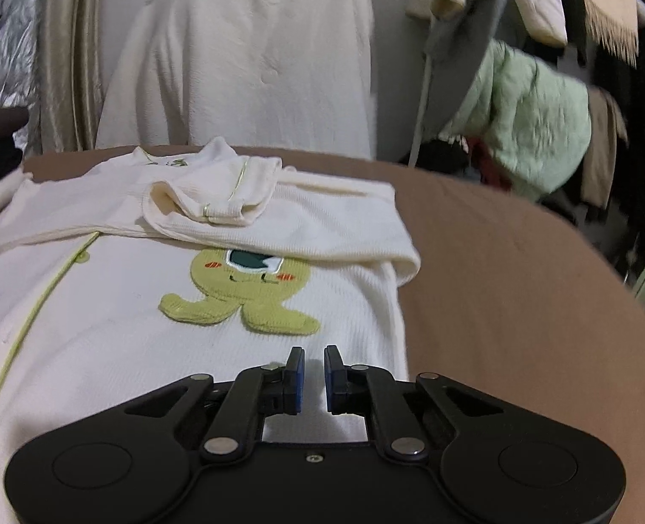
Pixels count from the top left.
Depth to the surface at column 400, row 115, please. 886 mm
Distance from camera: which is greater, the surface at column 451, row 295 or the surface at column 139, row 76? the surface at column 139, row 76
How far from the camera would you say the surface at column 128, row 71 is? 674 mm
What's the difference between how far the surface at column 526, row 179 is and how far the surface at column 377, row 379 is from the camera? 727 mm
